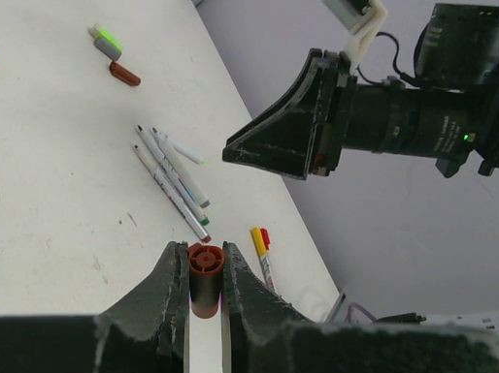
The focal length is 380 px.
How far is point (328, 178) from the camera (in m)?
0.78
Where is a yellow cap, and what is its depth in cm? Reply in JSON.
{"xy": [256, 233], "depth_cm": 53.7}
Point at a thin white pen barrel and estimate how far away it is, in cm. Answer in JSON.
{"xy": [189, 182], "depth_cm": 45.1}
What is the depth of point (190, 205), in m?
0.43
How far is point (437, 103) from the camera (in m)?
0.30
